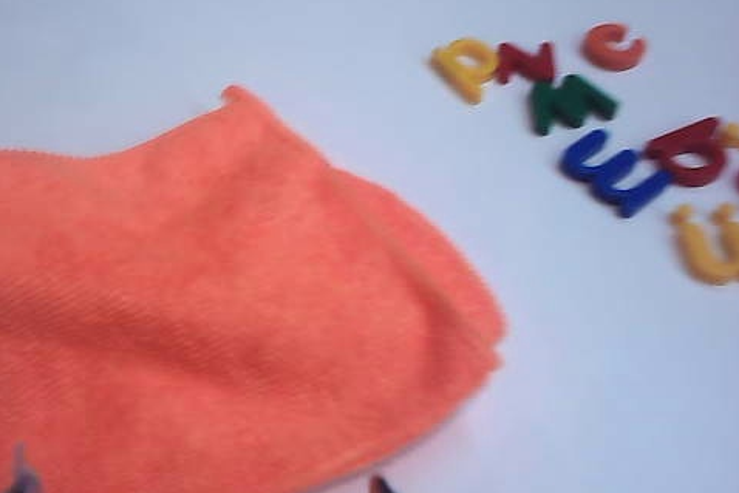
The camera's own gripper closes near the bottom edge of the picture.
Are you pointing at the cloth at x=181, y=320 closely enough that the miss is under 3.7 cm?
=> no
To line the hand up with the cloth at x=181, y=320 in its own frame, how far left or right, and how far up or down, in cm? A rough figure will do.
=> left: 2 cm; down: 5 cm
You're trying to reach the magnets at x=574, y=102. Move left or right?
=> right
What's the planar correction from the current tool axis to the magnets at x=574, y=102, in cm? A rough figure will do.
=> right: 13 cm; down: 3 cm
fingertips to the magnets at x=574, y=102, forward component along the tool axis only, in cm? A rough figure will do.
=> 20 cm
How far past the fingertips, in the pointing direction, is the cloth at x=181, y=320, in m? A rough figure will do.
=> 0.09 m
